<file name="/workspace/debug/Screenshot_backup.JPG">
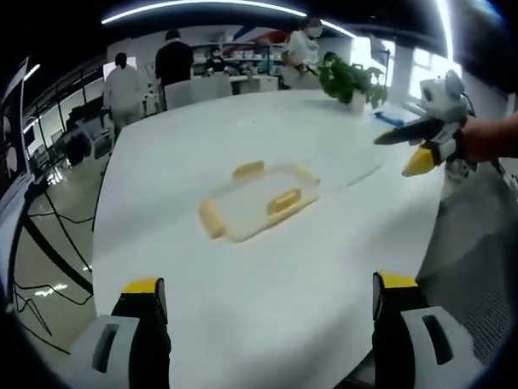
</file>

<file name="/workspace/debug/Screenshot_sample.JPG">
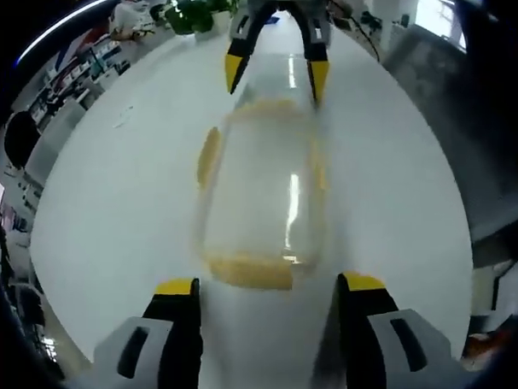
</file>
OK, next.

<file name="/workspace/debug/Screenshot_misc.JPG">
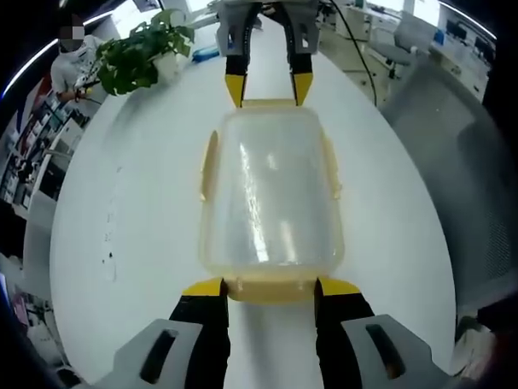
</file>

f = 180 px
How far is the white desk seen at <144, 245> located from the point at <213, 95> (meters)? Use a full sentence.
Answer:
The estimated distance from the point at <213, 95> to the white desk seen at <144, 245> is 0.36 meters.
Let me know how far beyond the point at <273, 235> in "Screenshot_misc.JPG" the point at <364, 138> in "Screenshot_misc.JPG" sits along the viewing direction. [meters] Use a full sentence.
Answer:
The depth gap between the point at <273, 235> in "Screenshot_misc.JPG" and the farther point at <364, 138> in "Screenshot_misc.JPG" is 0.08 meters.
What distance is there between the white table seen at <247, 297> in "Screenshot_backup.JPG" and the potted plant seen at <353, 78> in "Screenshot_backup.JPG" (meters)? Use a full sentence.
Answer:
The white table seen at <247, 297> in "Screenshot_backup.JPG" and the potted plant seen at <353, 78> in "Screenshot_backup.JPG" sit about 0.91 meters from each other.
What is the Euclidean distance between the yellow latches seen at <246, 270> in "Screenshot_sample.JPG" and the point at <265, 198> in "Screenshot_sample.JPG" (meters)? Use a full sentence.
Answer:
The distance from the yellow latches seen at <246, 270> in "Screenshot_sample.JPG" to the point at <265, 198> in "Screenshot_sample.JPG" is 0.06 meters.
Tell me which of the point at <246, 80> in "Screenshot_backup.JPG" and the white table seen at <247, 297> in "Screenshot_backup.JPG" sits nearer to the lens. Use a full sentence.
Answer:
Depth-wise, of the point at <246, 80> in "Screenshot_backup.JPG" and the white table seen at <247, 297> in "Screenshot_backup.JPG", the nearer is the white table seen at <247, 297> in "Screenshot_backup.JPG".
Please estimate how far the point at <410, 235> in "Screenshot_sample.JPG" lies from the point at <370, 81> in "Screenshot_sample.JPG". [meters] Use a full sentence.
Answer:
From the point at <410, 235> in "Screenshot_sample.JPG" to the point at <370, 81> in "Screenshot_sample.JPG" it is 0.28 meters.
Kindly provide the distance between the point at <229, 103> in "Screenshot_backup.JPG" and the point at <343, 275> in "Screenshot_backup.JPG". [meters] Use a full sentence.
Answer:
The 3D distance between the point at <229, 103> in "Screenshot_backup.JPG" and the point at <343, 275> in "Screenshot_backup.JPG" comes to 0.92 meters.
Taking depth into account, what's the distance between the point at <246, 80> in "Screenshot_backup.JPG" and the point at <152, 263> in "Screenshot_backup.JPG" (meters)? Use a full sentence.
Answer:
The straight-line distance between the point at <246, 80> in "Screenshot_backup.JPG" and the point at <152, 263> in "Screenshot_backup.JPG" is 3.58 meters.
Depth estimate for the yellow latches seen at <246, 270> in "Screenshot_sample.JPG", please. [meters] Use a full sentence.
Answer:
The z-distance from the camera to the yellow latches seen at <246, 270> in "Screenshot_sample.JPG" is 0.13 meters.
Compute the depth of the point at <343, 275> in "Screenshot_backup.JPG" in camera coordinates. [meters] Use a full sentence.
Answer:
The camera sees the point at <343, 275> in "Screenshot_backup.JPG" at a depth of 0.18 meters.
